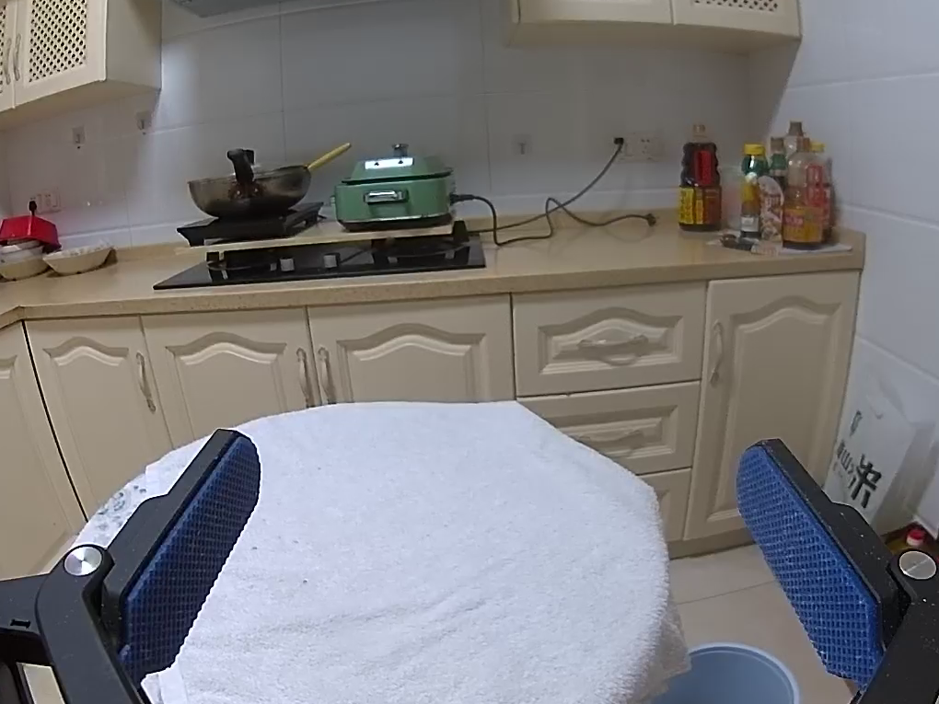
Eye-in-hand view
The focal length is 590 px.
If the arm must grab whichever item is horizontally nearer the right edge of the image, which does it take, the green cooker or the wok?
The green cooker
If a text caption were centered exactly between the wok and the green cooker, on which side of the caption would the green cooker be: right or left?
Right
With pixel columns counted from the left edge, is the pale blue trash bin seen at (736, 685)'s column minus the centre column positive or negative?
Positive
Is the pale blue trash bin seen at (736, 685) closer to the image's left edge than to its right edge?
No
